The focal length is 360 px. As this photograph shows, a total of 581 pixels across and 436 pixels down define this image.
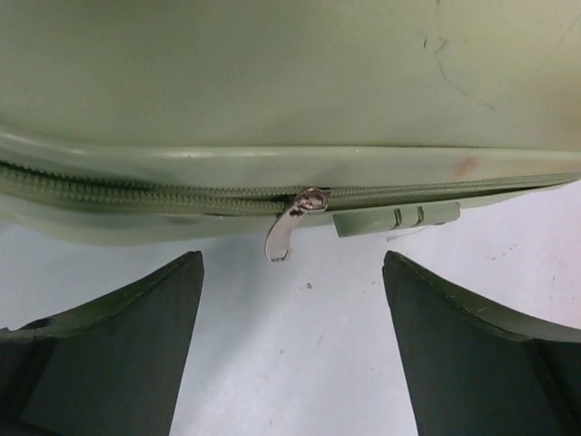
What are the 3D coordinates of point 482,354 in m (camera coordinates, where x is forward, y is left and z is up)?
(0.073, -0.040, -0.030)

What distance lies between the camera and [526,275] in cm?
36.4

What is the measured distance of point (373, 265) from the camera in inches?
11.08

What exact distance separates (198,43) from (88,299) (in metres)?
0.170

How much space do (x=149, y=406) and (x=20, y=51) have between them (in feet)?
0.298

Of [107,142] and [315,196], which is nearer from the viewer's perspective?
[107,142]

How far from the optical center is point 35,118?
0.076 meters

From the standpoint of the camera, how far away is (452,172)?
0.146 m

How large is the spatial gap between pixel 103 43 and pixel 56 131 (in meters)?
0.027

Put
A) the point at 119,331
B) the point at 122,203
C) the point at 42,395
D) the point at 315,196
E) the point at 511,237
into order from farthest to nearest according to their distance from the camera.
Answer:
the point at 511,237 > the point at 315,196 > the point at 122,203 > the point at 119,331 > the point at 42,395

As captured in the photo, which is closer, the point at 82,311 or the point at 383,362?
the point at 82,311

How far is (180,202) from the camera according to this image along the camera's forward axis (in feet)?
0.360

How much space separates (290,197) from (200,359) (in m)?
0.128

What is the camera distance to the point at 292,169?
0.108m

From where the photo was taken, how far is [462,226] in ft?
1.124

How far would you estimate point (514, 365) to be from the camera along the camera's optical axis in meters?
0.063

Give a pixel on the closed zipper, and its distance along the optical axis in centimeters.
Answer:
(162, 198), 10.7 centimeters

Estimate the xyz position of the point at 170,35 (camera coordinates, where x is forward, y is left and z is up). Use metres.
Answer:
(0.067, 0.023, 0.033)
